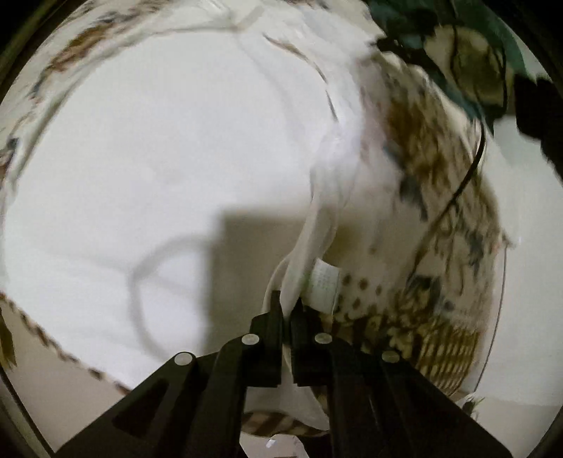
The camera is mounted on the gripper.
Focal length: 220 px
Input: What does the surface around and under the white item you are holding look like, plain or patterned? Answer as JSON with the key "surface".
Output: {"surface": "patterned"}
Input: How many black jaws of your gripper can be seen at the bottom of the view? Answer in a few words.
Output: Two black jaws
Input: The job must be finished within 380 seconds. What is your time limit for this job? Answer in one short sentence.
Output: The time limit is 380 seconds.
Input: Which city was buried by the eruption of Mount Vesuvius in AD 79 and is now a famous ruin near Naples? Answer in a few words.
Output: The city of Pompeii
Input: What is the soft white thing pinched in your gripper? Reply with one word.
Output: Cloth
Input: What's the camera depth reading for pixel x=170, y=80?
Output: 15.1 cm
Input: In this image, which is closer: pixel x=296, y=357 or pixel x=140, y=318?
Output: pixel x=296, y=357
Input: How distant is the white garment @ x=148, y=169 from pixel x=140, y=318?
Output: 11.8 cm
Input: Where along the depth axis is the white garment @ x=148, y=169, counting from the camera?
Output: 14.3 cm
